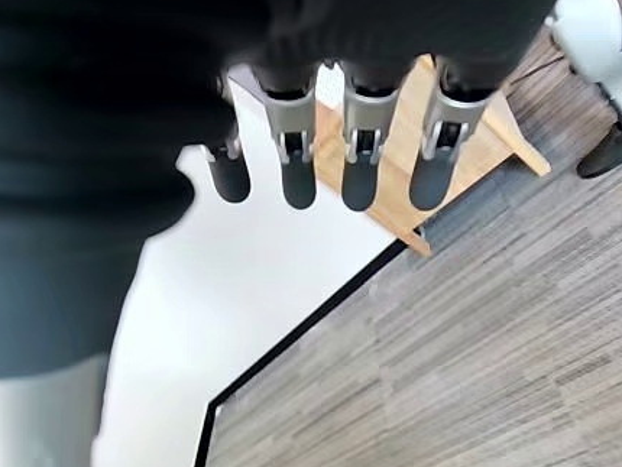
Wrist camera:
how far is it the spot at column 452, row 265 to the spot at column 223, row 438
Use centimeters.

Looks like 91.0 cm.

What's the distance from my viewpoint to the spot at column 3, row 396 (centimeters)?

Estimated at 6.6 cm.

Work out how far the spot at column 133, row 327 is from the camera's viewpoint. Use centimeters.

Maybe 133.9 cm.

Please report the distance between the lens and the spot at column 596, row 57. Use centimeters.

68.1 cm or so.

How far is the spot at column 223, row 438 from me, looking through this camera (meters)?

Estimated at 1.379 m.

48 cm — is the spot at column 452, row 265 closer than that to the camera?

No.

